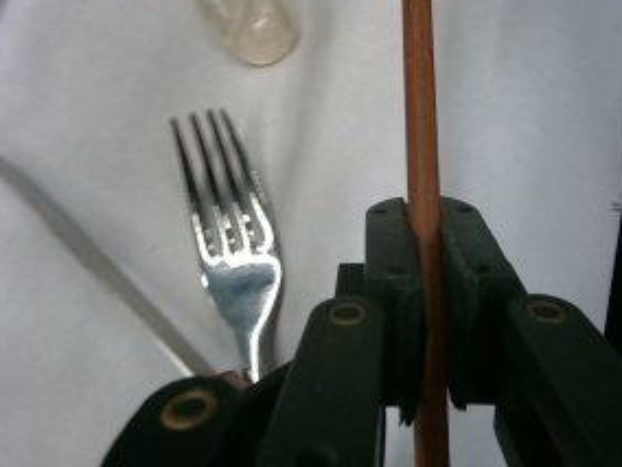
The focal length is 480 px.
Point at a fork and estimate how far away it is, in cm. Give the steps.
Position in the image: (228, 209)
Edge pixels: (200, 251), (273, 237)
Size in pixels = √((273 - 200)² + (251 - 237)²) = 74 px
Physical size ≈ 2.3 cm
Distance from the camera = focal length · physical size / size in pixels = 480 · 2.3 / 74 = 14.9 cm
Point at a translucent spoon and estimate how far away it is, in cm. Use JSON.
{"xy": [244, 7], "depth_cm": 16.4}
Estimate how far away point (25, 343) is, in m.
0.137
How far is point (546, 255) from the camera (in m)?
0.152
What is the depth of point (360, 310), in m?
0.073
